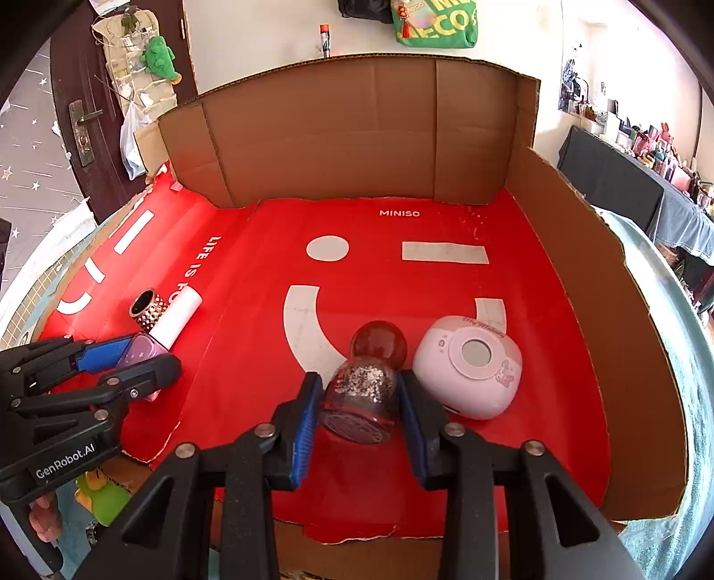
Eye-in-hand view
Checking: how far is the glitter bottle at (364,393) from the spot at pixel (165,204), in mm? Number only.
285
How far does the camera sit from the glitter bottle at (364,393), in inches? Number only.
3.9
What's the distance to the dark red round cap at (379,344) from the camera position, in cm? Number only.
11.9
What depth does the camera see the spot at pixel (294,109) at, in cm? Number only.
18.4
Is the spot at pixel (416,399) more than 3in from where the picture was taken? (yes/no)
Yes
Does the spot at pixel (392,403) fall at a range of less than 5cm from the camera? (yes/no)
No
